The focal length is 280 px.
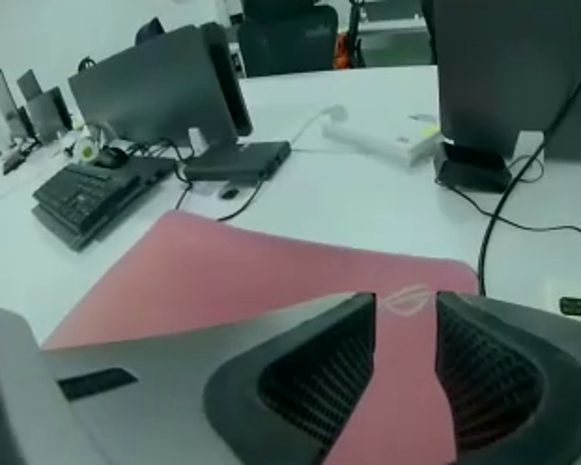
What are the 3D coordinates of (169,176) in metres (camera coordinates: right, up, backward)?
(-0.248, 0.101, -0.592)

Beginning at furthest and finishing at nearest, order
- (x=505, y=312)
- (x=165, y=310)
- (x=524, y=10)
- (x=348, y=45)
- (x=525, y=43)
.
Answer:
(x=348, y=45) → (x=165, y=310) → (x=525, y=43) → (x=524, y=10) → (x=505, y=312)

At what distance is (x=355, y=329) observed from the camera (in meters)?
0.100

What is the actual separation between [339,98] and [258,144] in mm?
304

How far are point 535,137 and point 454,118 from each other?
0.109m

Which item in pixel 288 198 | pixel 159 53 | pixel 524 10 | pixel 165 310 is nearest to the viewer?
pixel 524 10

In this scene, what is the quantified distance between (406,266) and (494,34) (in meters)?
0.265

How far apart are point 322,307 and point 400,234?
8.54 inches

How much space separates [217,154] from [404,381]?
47.6cm

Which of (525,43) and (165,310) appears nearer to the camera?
(525,43)

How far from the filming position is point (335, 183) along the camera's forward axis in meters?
0.397

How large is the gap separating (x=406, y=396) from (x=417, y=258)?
126 mm

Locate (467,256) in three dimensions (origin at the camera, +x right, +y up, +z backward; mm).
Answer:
(163, -31, -237)

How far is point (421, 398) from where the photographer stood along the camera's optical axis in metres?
0.180

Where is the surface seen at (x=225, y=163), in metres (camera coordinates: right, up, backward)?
(-0.115, 0.113, -0.499)

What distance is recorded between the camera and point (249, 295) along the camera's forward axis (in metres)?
0.308

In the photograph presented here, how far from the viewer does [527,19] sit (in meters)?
0.155

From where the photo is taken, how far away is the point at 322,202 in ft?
1.237

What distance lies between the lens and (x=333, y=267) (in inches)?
11.53

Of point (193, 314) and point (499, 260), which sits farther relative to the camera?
point (193, 314)

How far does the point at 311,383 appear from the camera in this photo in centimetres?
8.6

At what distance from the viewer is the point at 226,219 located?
1.366 feet

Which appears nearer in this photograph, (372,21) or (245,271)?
(245,271)
